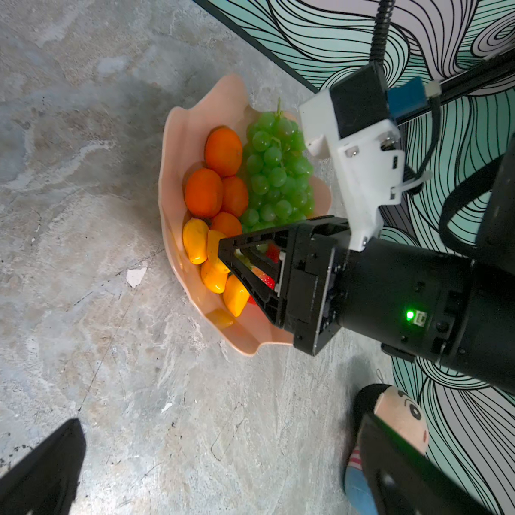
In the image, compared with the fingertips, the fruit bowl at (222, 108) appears higher.
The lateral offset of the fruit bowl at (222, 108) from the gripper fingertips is 3 millimeters to the right.
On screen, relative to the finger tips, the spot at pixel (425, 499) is lower.
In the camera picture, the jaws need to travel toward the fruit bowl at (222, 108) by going up.
